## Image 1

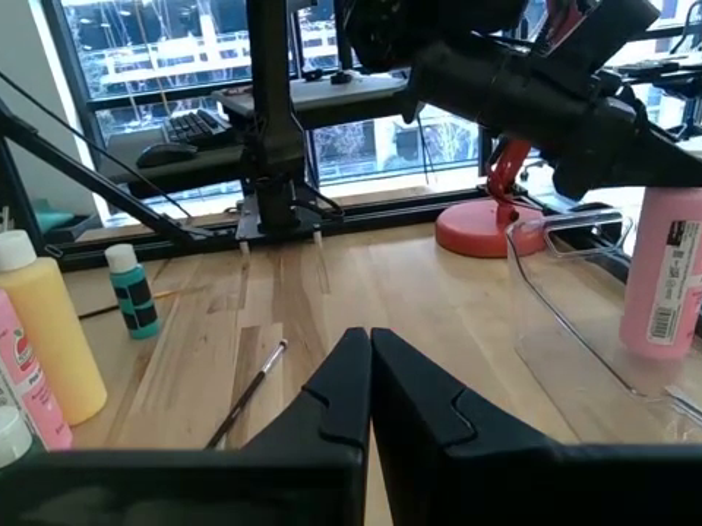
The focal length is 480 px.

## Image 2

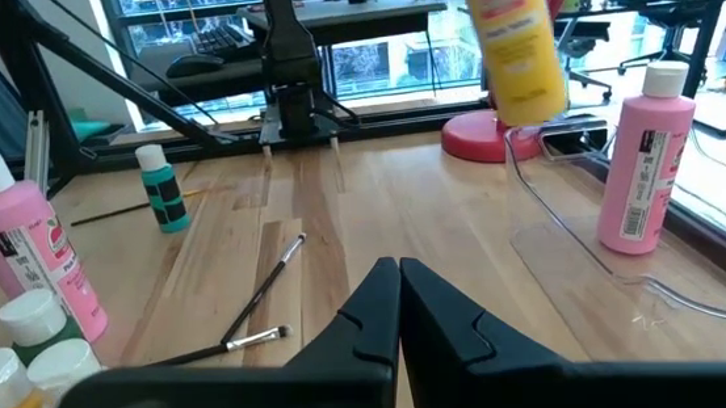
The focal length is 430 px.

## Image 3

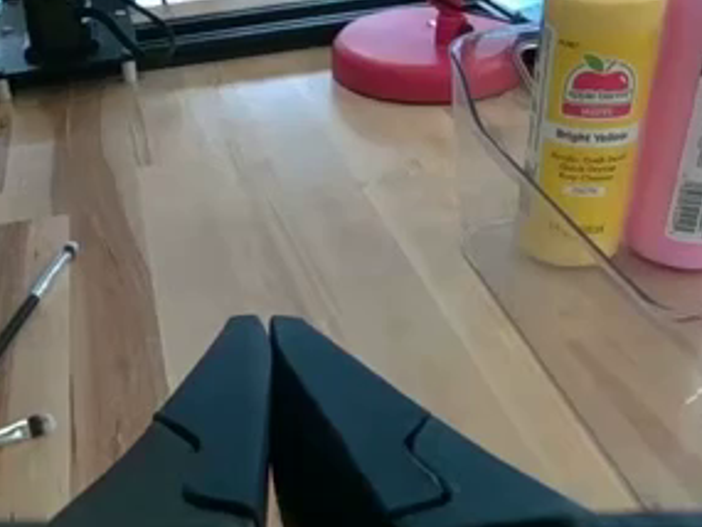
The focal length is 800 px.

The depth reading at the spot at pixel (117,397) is 344 millimeters.
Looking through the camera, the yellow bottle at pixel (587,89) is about 372 millimeters away.
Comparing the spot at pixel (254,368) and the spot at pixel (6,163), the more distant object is the spot at pixel (6,163).
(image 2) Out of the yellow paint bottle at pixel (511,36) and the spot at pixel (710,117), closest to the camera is the yellow paint bottle at pixel (511,36).
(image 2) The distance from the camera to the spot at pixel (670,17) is 2893 millimeters.
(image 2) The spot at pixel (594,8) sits 2283 millimeters from the camera.
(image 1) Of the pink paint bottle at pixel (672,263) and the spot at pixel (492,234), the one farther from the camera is the spot at pixel (492,234).
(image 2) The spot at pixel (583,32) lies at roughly 3043 millimeters from the camera.
